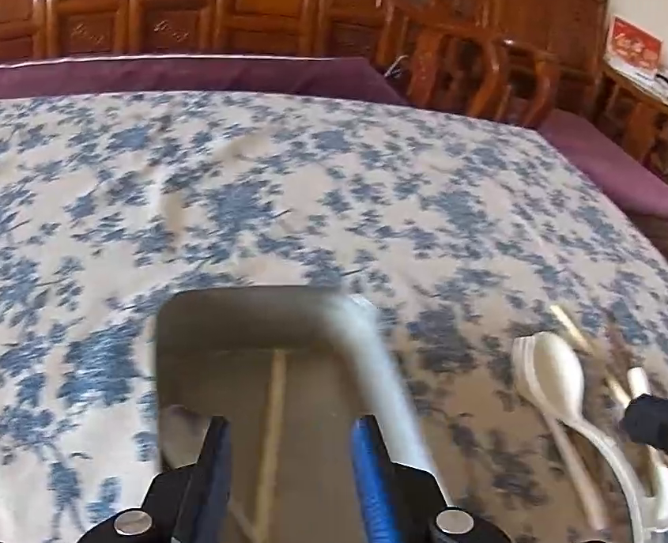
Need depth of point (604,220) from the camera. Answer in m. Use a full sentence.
The distance between the lens and point (604,220) is 0.596 m.
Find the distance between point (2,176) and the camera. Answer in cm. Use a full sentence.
Point (2,176) sits 39.4 cm from the camera.
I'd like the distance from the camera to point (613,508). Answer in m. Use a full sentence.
The camera is separated from point (613,508) by 0.260 m.
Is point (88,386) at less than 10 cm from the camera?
No.
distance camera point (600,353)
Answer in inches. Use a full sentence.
Along the camera's viewing axis, point (600,353) is 14.9 in out.
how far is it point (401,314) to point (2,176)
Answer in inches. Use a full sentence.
Measured point to point, point (401,314) and point (2,176) are 15.7 in apart.
